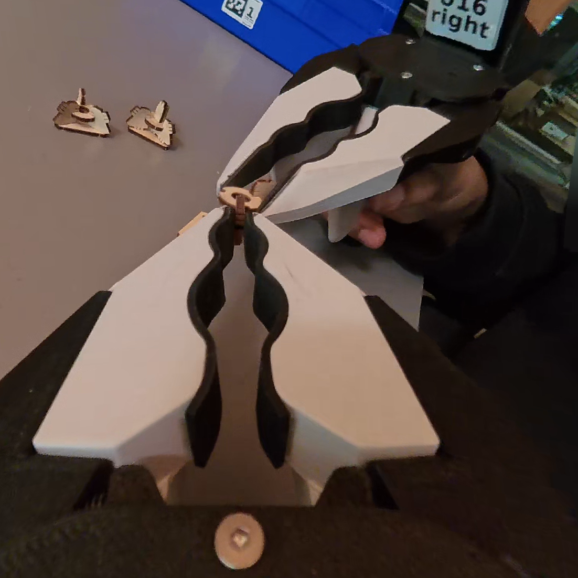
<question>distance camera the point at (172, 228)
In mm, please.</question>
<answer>230 mm</answer>
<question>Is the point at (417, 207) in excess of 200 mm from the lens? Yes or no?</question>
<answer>yes</answer>
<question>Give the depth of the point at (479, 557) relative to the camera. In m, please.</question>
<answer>0.054 m</answer>
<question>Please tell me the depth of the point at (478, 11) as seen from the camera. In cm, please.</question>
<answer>20.4 cm</answer>
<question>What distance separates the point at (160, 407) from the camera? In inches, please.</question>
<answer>2.8 in</answer>
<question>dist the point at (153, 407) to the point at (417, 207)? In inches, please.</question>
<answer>8.8 in</answer>
